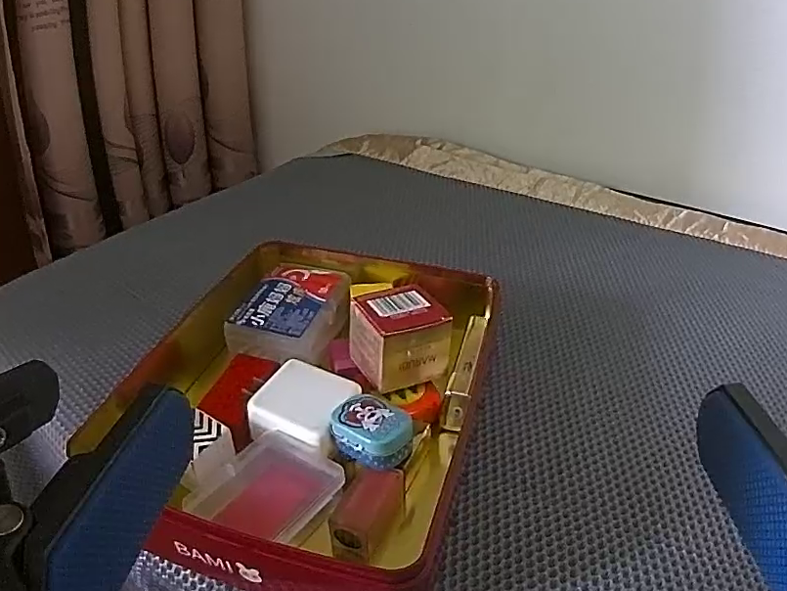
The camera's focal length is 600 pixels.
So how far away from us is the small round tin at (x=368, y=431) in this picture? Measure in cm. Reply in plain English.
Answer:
The distance from the camera to the small round tin at (x=368, y=431) is 30.0 cm.
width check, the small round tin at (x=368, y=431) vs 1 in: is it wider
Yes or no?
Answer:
Yes.
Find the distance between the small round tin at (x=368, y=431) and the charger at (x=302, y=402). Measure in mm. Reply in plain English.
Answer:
The charger at (x=302, y=402) lies at a distance from the small round tin at (x=368, y=431) of about 43 mm.
